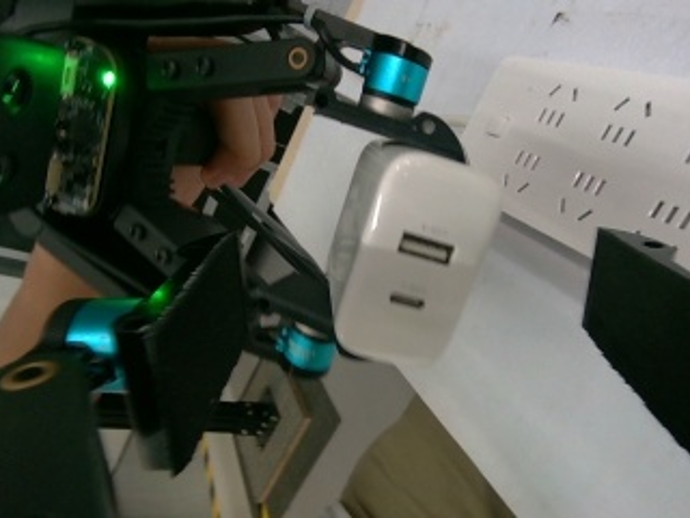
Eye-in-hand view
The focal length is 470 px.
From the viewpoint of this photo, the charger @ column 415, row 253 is 11 centimeters away.
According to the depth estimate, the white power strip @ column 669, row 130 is 19 centimeters from the camera.
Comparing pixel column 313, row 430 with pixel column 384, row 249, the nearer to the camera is pixel column 384, row 249.
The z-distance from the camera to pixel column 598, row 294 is 10 centimeters.
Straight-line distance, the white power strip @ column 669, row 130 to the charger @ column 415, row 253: 16 centimeters.
